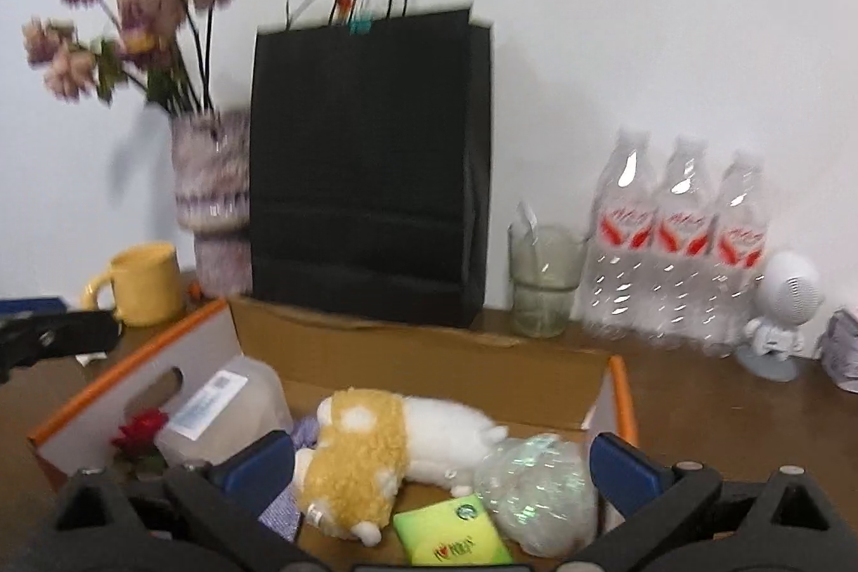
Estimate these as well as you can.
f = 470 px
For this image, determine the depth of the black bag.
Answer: Its depth is about 42.8 cm.
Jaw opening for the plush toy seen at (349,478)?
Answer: The plush toy seen at (349,478): about 5.2 cm.
